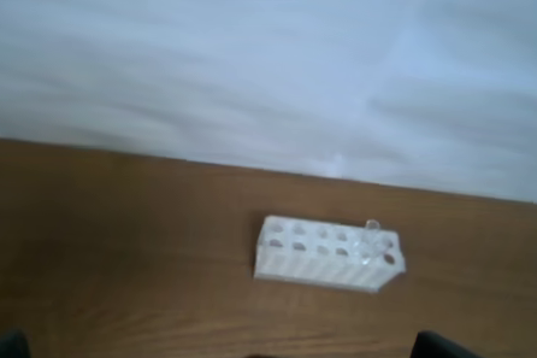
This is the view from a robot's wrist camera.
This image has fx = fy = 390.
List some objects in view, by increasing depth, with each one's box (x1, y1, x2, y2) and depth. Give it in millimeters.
white tube rack: [254, 216, 406, 293]; 497 mm
clear plastic tube: [358, 219, 388, 265]; 503 mm

